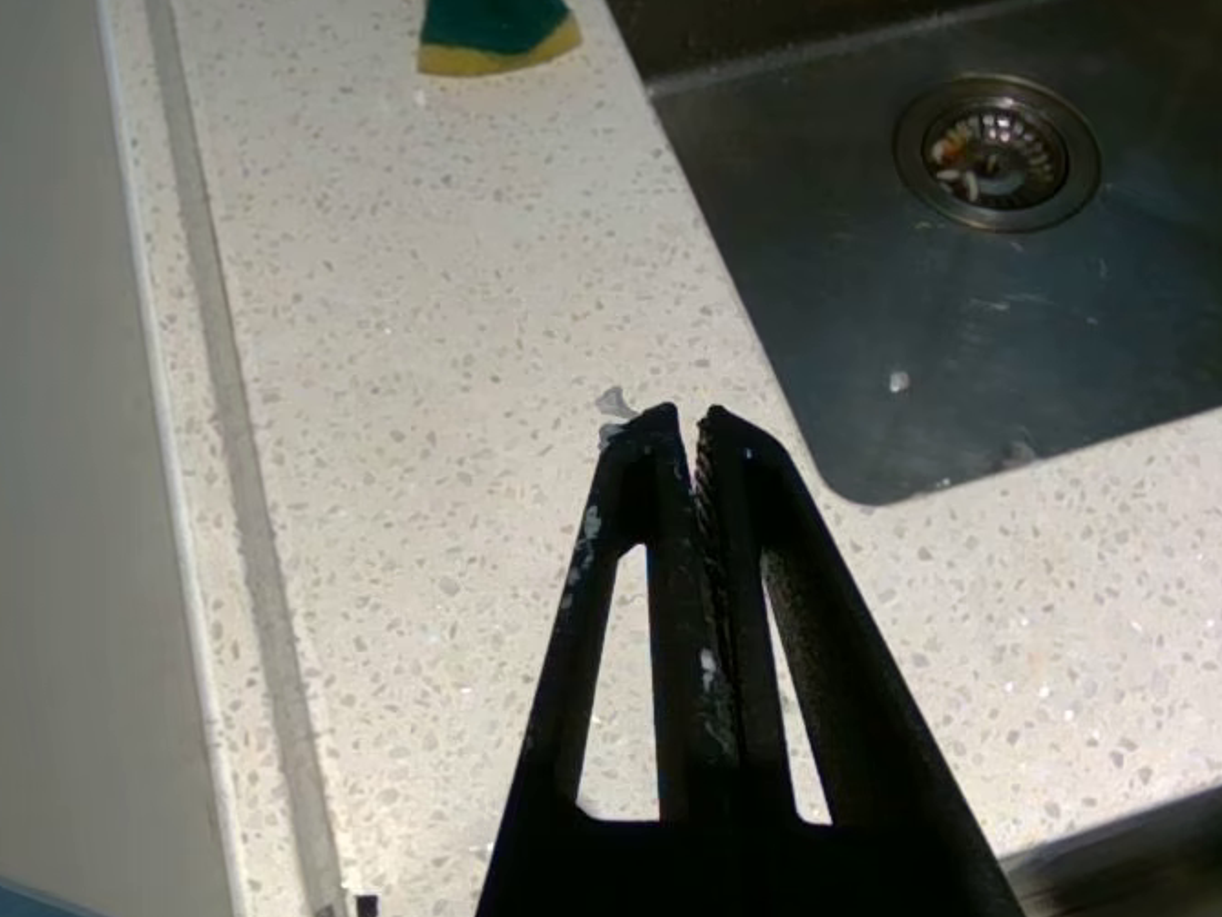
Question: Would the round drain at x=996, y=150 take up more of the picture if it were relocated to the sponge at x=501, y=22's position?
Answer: Yes

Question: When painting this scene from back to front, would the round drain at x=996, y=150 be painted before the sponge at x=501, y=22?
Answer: Yes

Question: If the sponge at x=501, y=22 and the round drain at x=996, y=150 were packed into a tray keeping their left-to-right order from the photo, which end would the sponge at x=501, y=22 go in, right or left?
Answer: Left

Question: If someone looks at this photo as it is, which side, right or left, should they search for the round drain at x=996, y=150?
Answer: Right

